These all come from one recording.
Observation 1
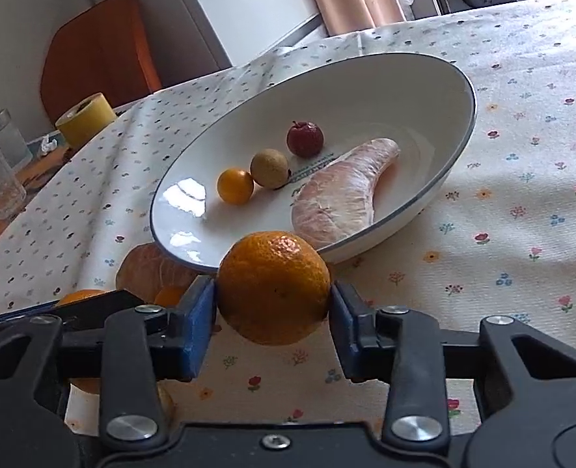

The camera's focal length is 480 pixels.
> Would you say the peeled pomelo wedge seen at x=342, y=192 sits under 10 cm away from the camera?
Nope.
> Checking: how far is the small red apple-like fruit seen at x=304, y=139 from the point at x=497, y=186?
13.3 cm.
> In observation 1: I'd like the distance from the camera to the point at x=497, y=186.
23.2 cm.
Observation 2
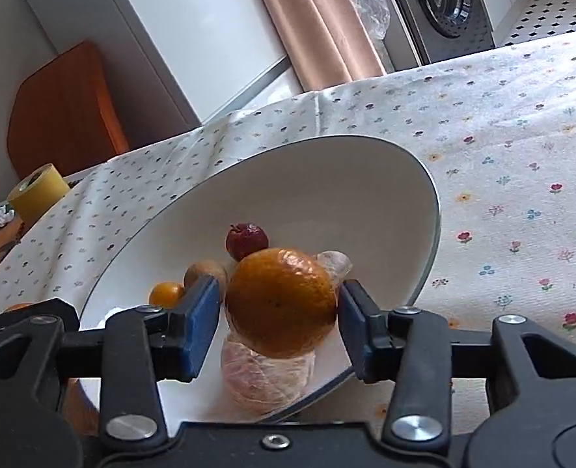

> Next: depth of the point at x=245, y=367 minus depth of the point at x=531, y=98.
-9.4 cm.
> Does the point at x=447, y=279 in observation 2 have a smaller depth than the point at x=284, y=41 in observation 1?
Yep.
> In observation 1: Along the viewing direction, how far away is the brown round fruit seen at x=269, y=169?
30.0 cm.
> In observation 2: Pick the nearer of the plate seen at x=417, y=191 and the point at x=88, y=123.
The plate seen at x=417, y=191.
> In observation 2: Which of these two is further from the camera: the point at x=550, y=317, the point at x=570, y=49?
The point at x=570, y=49.
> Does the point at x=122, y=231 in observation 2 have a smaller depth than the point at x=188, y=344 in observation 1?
Nope.
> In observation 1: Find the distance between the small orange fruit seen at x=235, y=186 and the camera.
30.4 cm.
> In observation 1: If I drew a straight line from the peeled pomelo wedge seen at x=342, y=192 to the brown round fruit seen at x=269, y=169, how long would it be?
7.0 cm.
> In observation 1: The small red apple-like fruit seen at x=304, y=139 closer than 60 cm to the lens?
Yep.
